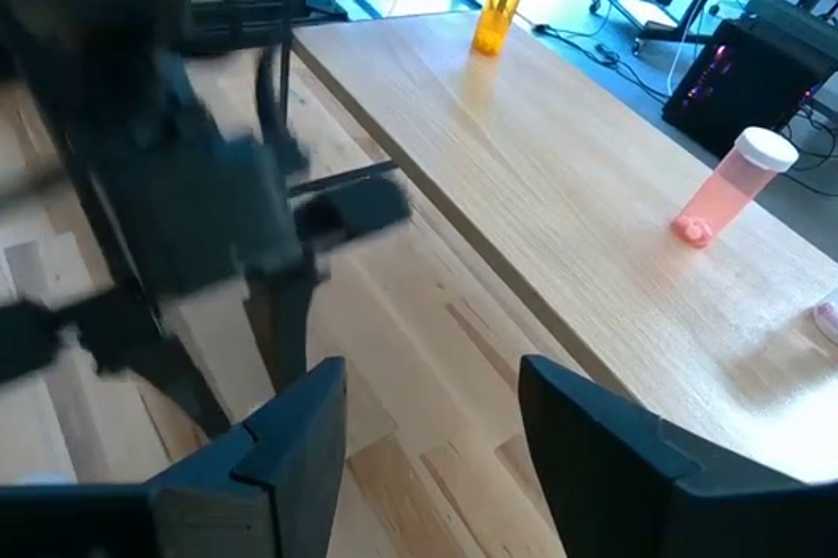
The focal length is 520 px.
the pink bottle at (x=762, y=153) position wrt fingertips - 161 mm to the right, 31 mm up, 150 mm forward
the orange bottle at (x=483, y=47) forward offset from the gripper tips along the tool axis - 320 mm
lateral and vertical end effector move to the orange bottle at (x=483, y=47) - 55 mm to the right, 89 mm up
